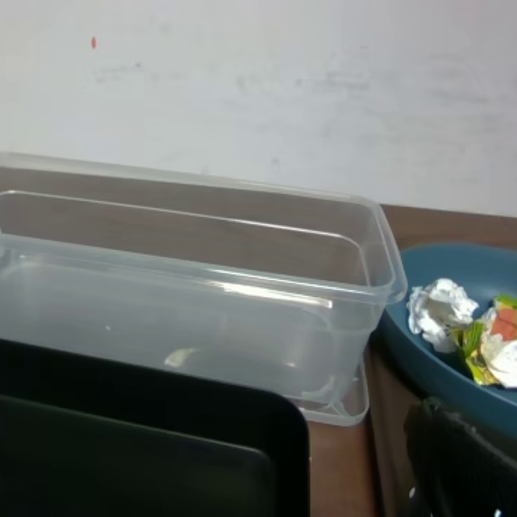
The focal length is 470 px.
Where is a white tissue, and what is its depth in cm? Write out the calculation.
Position in the image: (440, 306)
Edge pixels: (424, 337), (454, 283)
Size in the image = sqrt((454 - 424)**2 + (337 - 283)**2) = 62 px
Real size ~ 4.8 cm
Distance = focal length * real size / size in the image = 470 * 4.8 / 62 = 36.4 cm
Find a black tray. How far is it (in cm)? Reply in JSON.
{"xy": [118, 438], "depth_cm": 28.3}
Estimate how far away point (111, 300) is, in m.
0.290
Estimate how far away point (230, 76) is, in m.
0.558
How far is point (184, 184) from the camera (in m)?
0.383
